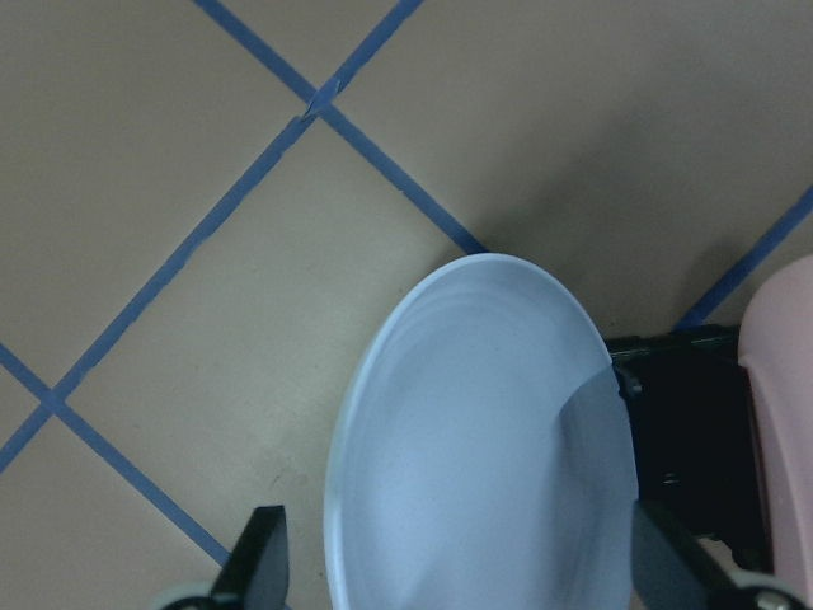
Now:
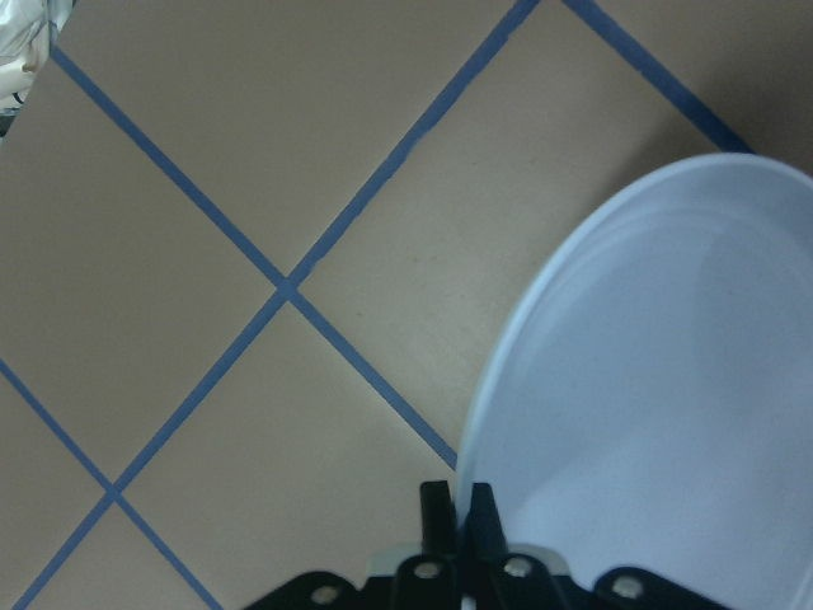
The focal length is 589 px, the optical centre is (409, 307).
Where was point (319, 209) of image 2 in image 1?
[90, 315]
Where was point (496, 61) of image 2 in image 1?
[271, 175]
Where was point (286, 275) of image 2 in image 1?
[52, 387]
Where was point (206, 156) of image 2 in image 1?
out of view
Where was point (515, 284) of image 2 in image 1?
[299, 387]
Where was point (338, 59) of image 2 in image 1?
[110, 164]
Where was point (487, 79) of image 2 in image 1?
[263, 191]
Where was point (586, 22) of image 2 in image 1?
[351, 145]
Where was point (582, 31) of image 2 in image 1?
[348, 152]
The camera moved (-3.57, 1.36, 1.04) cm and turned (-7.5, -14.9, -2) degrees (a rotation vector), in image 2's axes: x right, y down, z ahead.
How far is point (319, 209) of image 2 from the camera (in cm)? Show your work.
Same point in image 1: (90, 315)
Lens distortion: small
Corrected for the turn = (90, 315) rotated by (7.5, 14.9, 2) degrees = (267, 232)
Parallax in x = 267 − 319 = -52 px
Pixels from centre = 267 − 409 = -142 px
Depth = (focal length × move right − pixels from centre × move ahead) ÷ parallax = (589 × (-3.57) − (-142) × 1.04) ÷ (-52) = (-2102.73 − (-147.68)) ÷ (-52) = -1955.05 ÷ (-52) = 37.6 cm
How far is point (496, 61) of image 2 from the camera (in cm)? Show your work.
Same point in image 1: (271, 175)
Lens distortion: small
Corrected for the turn = (271, 175) rotated by (7.5, 14.9, 2) degrees = (431, 93)
Parallax in x = 431 − 496 = -65 px
Pixels from centre = 431 − 409 = 22 px
Depth = (focal length × move right − pixels from centre × move ahead) ÷ parallax = (589 × (-3.57) − 22 × 1.04) ÷ (-65) = (-2102.73 − 22.88) ÷ (-65) = -2125.61 ÷ (-65) = 32.7 cm
